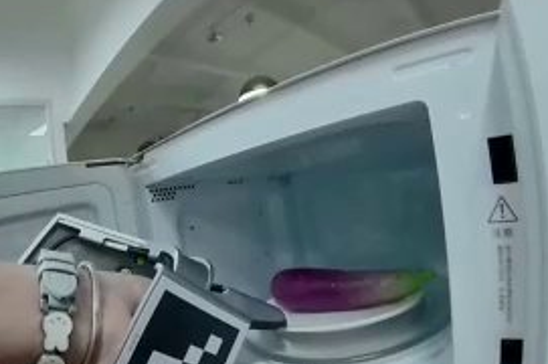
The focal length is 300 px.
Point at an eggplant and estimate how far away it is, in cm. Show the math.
Location: (300, 288)
Endpoints: (271, 291), (419, 291)
Size in pixels = 419 - 271 = 148 px
True size ≈ 15.4 cm
Depth = focal length · true size / size in pixels = 300 · 15.4 / 148 = 31.2 cm
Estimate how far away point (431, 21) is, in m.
3.445
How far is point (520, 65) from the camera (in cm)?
10.0
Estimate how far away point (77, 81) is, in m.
2.310
